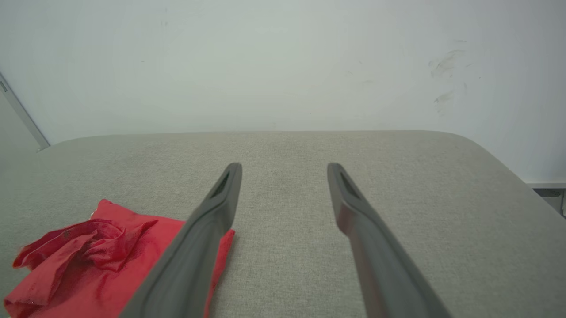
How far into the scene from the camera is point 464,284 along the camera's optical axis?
0.679 ft

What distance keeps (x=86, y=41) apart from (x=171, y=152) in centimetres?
51.0

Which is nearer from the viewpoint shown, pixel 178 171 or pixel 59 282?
pixel 59 282

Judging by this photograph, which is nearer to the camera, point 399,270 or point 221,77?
point 399,270

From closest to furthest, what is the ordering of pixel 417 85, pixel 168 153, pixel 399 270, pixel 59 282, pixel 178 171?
pixel 399 270 → pixel 59 282 → pixel 178 171 → pixel 168 153 → pixel 417 85

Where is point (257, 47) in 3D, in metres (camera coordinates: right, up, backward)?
(-0.065, 0.291, -0.572)

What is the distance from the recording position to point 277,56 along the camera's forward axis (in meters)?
0.578

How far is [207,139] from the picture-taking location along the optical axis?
19.76 inches

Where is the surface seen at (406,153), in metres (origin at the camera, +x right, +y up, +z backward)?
(0.227, 0.006, -0.394)

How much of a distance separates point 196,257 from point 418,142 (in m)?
0.476

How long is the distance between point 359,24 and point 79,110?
95.9 cm

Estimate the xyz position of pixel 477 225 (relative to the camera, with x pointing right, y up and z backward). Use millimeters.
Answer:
(243, -85, -260)

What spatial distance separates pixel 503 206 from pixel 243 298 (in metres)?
0.353

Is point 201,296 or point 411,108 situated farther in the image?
point 411,108

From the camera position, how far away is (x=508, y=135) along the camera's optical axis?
59.9cm

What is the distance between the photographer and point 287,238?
259mm

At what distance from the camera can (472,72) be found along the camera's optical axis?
533mm

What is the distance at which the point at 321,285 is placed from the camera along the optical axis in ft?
0.709

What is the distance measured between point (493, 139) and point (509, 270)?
58.0 cm

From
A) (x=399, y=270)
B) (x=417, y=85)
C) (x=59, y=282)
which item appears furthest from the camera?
(x=417, y=85)

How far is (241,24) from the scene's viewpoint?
0.548 m

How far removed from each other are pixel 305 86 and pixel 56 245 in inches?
22.72

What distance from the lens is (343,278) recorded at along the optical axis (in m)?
0.220
